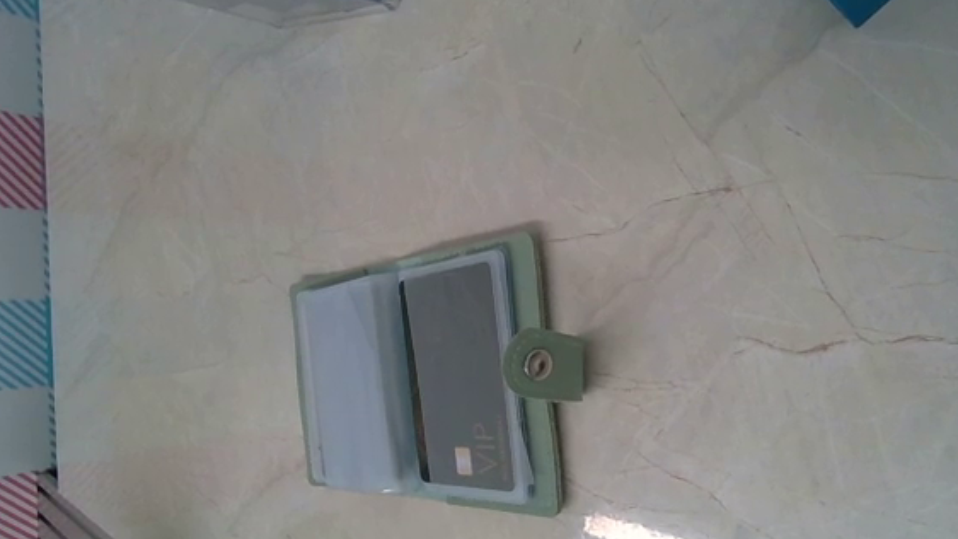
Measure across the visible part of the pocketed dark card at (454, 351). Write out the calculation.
Actual size: about 8.6 cm
Opposite edges: (445, 270), (469, 487)
Size in pixels = sqrt((469 - 445)^2 + (487 - 270)^2) = 218 px
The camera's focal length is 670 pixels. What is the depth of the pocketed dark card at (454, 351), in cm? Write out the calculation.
Depth = focal length * actual size / size in pixels = 670 * 8.6 / 218 = 26.4 cm
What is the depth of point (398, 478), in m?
0.29
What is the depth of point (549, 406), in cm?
24.1
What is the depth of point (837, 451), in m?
0.18
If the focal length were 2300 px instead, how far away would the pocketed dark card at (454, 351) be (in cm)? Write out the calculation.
Depth = focal length * actual size / size in pixels = 2300 * 8.6 / 218 = 90.7 cm
